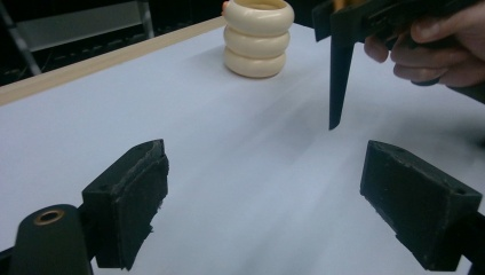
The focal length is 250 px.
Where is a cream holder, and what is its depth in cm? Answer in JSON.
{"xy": [260, 20], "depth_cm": 32.8}
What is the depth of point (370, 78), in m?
0.42
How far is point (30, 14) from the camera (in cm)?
127.2
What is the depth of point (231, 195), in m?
0.23
